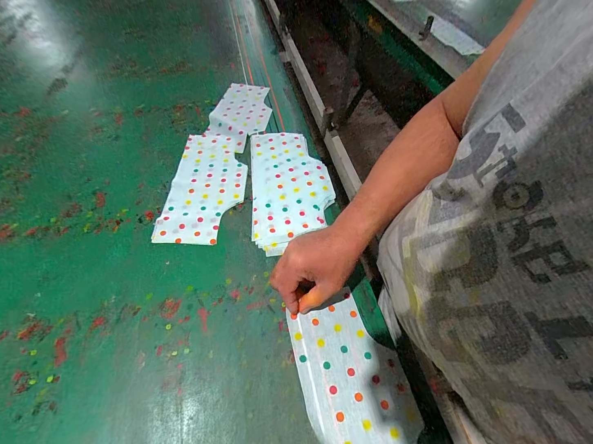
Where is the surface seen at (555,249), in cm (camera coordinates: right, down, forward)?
(17.0, 1.8, 18.7)

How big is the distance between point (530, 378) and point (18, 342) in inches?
22.37

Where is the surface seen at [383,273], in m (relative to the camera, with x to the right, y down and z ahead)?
(0.120, 0.071, 0.394)

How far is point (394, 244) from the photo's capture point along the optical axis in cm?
35.9

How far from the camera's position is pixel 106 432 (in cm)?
32.2

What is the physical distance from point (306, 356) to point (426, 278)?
0.617 ft

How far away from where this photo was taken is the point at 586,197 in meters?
0.174

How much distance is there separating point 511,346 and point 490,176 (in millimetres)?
135

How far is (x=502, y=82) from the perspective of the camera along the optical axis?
10.01 inches

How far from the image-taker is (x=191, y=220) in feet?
1.635

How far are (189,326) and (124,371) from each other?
0.091 m

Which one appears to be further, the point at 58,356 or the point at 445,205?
the point at 58,356

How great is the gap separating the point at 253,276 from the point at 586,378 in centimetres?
36.2

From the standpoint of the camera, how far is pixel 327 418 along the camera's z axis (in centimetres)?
33.5

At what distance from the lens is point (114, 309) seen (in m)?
0.408

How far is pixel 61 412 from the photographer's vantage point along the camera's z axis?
0.333 m

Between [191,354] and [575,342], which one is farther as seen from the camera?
[191,354]

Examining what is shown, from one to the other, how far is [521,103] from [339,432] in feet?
1.218

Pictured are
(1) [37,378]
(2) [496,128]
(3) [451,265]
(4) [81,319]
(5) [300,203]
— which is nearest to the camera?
(2) [496,128]

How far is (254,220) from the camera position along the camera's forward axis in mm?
503

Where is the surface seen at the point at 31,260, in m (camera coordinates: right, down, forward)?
(-0.420, 0.060, 0.450)

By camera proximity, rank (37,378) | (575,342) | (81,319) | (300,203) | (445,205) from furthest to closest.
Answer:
1. (300,203)
2. (81,319)
3. (37,378)
4. (445,205)
5. (575,342)
